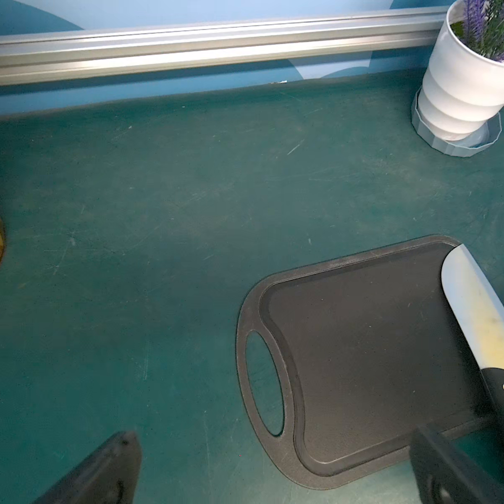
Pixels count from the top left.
> Align with the broad steel cleaver-style knife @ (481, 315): left or right?
Right
> Sideways move to line up with the flat black plastic cutting board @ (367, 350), please. Measure in cm.
Right 9.7 cm
> How far does the hand need to go straight ahead to be even with the broad steel cleaver-style knife (cm)?
19.6 cm
> How far does the TCP still need to travel forward to reach the level of the flat black plastic cutting board (cm)?
16.8 cm
